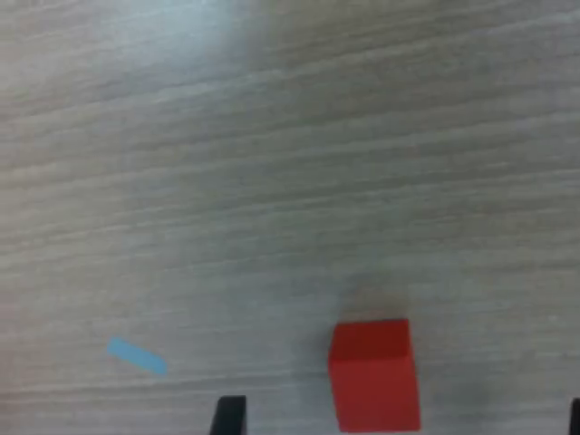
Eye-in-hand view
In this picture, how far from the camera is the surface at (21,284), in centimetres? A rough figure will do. About 21 cm from the camera.
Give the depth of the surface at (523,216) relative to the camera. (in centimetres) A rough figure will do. Roughly 17 cm.
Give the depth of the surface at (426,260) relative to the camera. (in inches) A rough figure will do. Its depth is about 7 in.
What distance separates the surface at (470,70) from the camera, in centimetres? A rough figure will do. The camera is 16 cm from the surface at (470,70).
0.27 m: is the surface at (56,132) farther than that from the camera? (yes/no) no
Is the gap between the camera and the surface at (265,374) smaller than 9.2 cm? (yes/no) no
